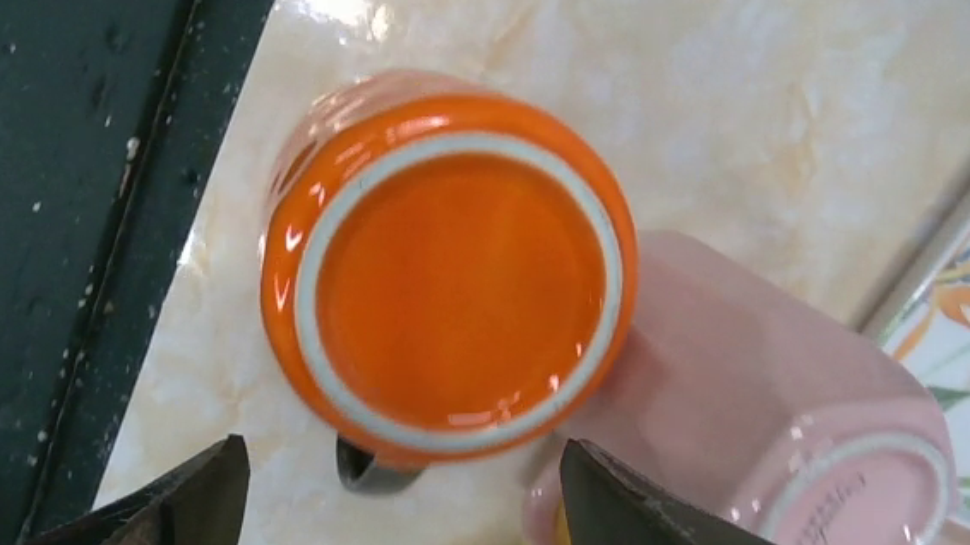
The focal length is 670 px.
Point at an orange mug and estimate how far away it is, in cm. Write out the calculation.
Location: (449, 261)
Edges: (266, 327), (621, 194)
Apparent span = sqrt((621 - 266)^2 + (327 - 194)^2) = 379 px
Physical span ≈ 7.7 cm
Distance from the camera = focal length * physical span / apparent span = 670 * 7.7 / 379 = 13.6 cm
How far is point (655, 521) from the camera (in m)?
0.097
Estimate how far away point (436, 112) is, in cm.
12.4
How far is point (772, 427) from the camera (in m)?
0.141
